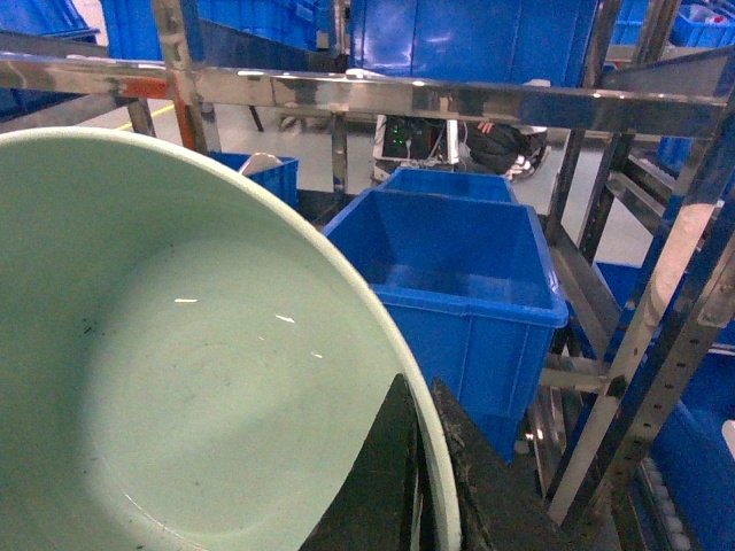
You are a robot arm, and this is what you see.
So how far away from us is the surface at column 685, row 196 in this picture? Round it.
23 inches.
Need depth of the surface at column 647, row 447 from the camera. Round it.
29 inches.
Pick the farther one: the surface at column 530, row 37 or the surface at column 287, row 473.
The surface at column 530, row 37.
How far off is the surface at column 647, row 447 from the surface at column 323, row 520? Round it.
33 inches.
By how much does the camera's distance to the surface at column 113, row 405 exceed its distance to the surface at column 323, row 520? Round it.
2 inches.
